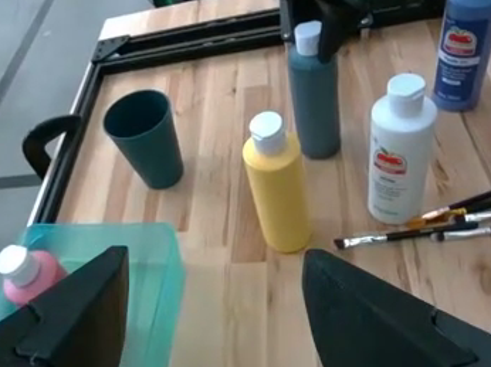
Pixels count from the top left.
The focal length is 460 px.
Operator: Against the dark cup, is the green tray at x=75, y=243 positioned right or left in this shot?
Robot: left
Operator: Considering the location of the green tray at x=75, y=243, what displacement along the camera's left/right, up/down and forward/back would the grey paint bottle at x=311, y=74 need to reach it? [centimeters] Round it. Count right and down and forward as positive.
Robot: -25, 17, 7
Operator: If the dark cup were slid to the green tray at x=75, y=243, which way would it move in the image, down or up?
Robot: down
Operator: Is the dark cup thinner than 9 centimeters across? True or false?
Robot: true
